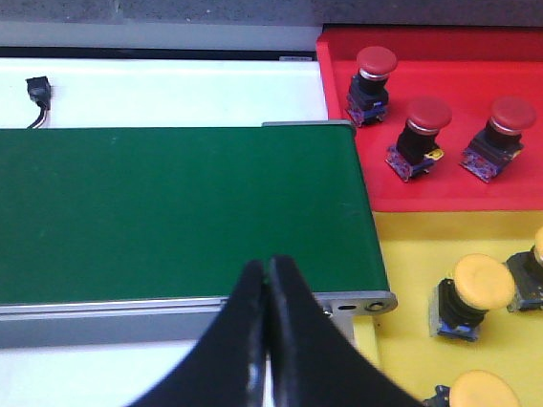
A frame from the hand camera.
Which is nearer the gripper, the yellow tray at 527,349 or the yellow button at 484,282?
A) the yellow button B) the yellow tray
=> A
